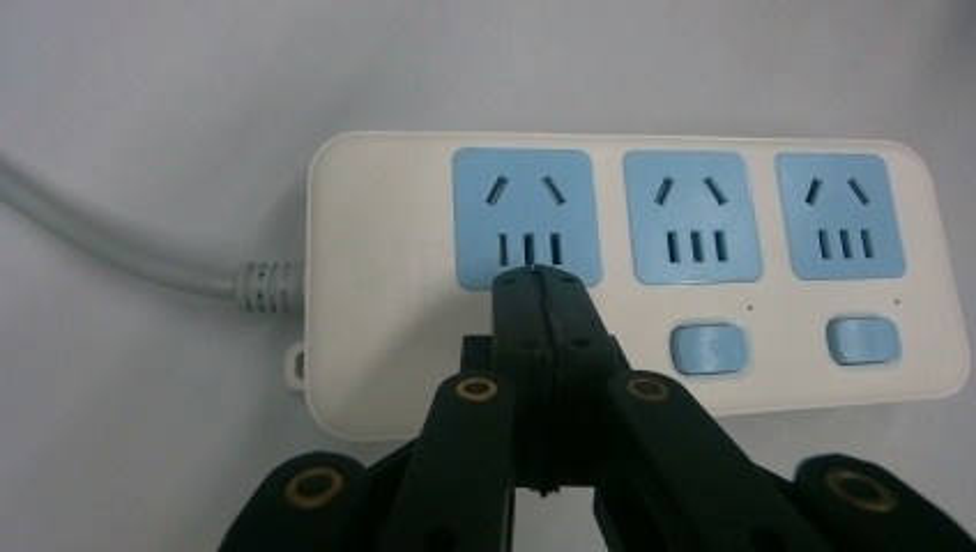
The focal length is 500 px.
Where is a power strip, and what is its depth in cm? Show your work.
Location: (753, 247)
Endpoints: (307, 286), (954, 286)
Apparent span = 954 - 307 = 647 px
Actual span: about 16.4 cm
Distance = focal length * actual span / apparent span = 500 * 16.4 / 647 = 12.7 cm
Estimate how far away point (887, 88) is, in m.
0.179
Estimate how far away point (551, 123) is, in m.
0.159
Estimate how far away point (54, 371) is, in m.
0.127
